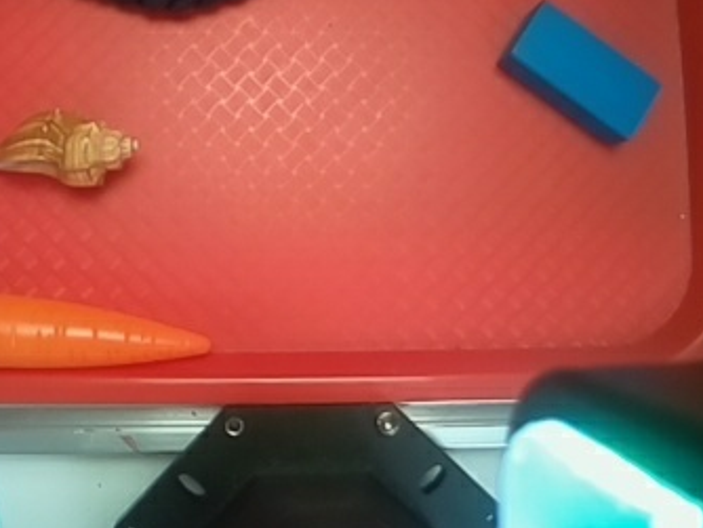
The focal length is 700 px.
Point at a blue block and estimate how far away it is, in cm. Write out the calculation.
Position in the image: (579, 72)
Edges: (521, 31), (644, 119)
Apparent span = √((644 - 521)² + (119 - 31)²) = 151 px
True span ≈ 6.4 cm
Distance = focal length × true span / apparent span = 700 × 6.4 / 151 = 29.7 cm
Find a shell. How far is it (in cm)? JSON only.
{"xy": [51, 154], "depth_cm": 25.7}
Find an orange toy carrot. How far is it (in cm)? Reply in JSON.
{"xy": [72, 333], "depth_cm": 26.5}
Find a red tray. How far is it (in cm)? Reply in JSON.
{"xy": [314, 221], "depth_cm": 28.8}
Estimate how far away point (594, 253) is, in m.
0.29
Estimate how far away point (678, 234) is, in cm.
29.1
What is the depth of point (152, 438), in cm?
28.4
